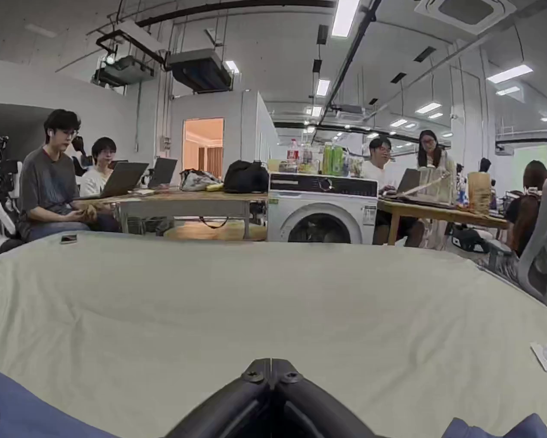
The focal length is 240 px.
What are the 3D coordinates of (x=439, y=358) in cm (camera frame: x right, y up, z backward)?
(26.1, -20.5, -27.8)

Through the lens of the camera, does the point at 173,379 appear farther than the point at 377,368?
No

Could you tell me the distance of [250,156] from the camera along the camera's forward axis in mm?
6173

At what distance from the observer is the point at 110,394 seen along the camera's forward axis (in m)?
0.195

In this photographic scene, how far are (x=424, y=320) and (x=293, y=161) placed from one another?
1.302 m

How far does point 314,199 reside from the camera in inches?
49.47

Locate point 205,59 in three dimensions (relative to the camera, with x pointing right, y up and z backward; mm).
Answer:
(-1358, 3351, -4324)

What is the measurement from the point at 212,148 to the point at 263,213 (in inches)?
222.92

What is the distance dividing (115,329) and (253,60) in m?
8.134

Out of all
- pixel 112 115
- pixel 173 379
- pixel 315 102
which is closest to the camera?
pixel 173 379

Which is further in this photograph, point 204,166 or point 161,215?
point 204,166

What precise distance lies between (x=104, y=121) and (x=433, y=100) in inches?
343.60

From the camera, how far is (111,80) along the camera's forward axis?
447.5 centimetres

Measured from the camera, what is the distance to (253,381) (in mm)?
74

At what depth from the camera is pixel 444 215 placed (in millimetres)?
1176

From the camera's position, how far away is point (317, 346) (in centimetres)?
32.7

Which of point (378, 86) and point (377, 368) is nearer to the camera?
point (377, 368)

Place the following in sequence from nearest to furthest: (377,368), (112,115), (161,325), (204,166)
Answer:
1. (377,368)
2. (161,325)
3. (112,115)
4. (204,166)

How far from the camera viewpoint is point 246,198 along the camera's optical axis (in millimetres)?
1086

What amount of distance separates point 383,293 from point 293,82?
7.925 m

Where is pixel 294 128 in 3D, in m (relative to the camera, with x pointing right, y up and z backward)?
(0.674, 2.958, -7.662)

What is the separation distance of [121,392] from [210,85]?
647.2 cm

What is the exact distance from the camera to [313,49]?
6.287m
